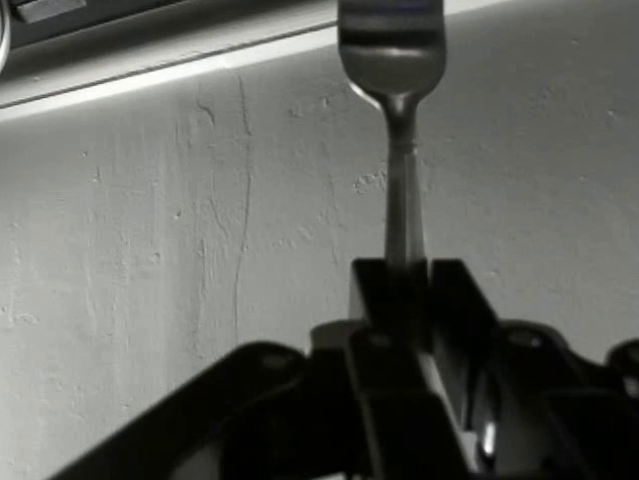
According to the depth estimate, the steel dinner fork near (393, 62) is 7 inches from the camera.
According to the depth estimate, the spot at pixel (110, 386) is 17 inches from the camera.
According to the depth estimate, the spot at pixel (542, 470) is 4 inches from the camera.
